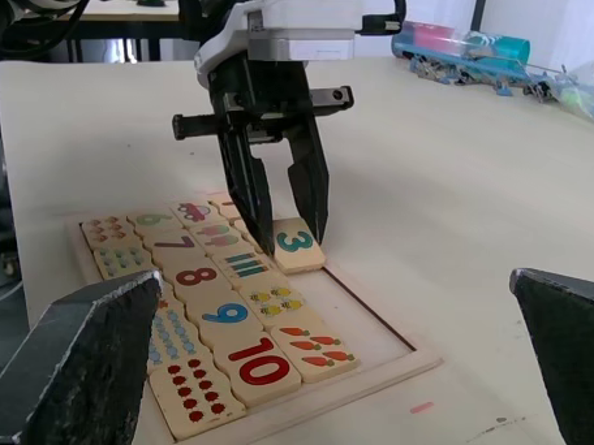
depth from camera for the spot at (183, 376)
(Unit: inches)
I'd say 7.8 in.
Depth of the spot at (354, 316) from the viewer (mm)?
Roughly 249 mm.
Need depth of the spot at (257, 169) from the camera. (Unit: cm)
About 27.9 cm.
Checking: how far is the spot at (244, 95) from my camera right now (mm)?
Depth: 266 mm.
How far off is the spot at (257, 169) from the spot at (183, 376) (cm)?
Approximately 12.3 cm.
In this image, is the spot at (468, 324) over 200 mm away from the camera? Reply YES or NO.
YES
